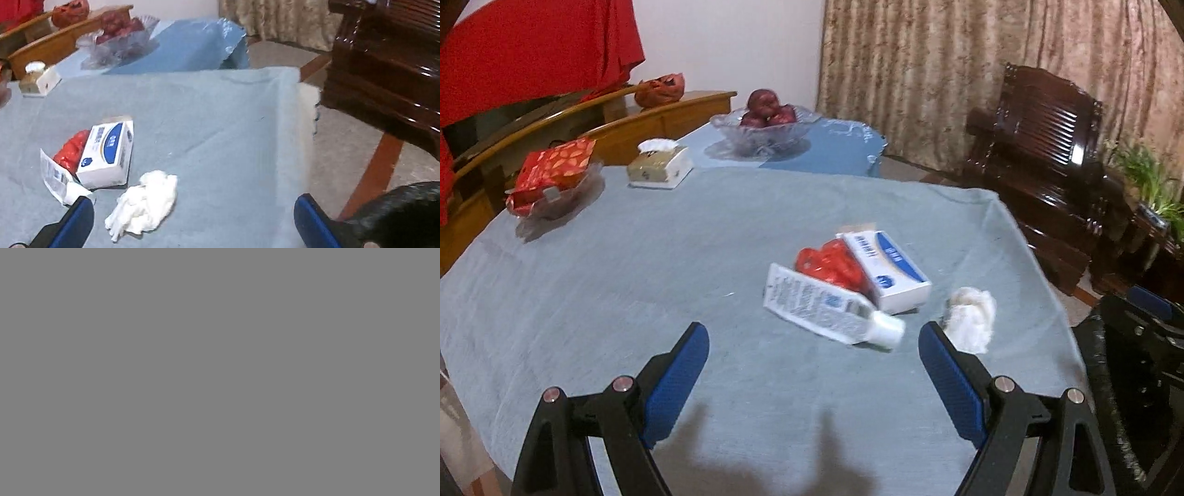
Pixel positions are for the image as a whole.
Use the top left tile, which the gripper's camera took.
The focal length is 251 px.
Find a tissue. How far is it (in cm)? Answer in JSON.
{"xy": [145, 207], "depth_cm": 22.9}
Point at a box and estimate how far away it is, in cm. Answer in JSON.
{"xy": [108, 153], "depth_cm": 29.2}
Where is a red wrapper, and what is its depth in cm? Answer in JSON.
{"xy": [70, 151], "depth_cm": 30.5}
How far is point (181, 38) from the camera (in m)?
0.801
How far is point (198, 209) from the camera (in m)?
0.253
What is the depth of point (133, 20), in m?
0.704
